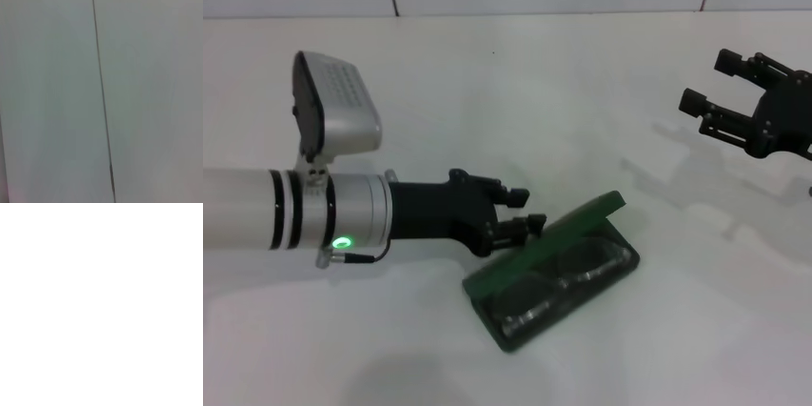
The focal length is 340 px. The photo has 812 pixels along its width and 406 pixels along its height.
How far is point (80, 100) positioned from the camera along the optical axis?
2.093 ft

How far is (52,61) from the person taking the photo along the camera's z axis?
0.693m

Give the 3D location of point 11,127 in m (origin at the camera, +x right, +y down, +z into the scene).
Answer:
(-0.226, 0.066, 0.847)

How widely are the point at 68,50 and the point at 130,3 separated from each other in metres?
0.177

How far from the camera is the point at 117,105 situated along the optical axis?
0.561 metres

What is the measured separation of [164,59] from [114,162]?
7.82 inches

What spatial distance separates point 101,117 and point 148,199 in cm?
15.6

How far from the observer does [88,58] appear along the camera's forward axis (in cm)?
60.8

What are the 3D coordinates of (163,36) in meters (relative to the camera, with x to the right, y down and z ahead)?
(0.085, -0.090, 0.481)

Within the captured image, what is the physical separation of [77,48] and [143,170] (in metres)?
0.251

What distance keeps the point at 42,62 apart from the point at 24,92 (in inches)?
4.08

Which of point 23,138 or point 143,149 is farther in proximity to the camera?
point 23,138

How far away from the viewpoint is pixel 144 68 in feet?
1.674

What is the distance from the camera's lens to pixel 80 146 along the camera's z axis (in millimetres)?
649

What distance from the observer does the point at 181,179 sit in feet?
1.578

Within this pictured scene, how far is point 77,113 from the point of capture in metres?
0.648

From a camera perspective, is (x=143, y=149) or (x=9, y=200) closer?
(x=143, y=149)

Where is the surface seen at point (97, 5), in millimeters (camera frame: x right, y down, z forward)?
(-7, -161, 574)

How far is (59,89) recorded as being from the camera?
68.5cm

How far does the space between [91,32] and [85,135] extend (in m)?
0.189

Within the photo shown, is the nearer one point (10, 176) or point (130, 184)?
point (130, 184)
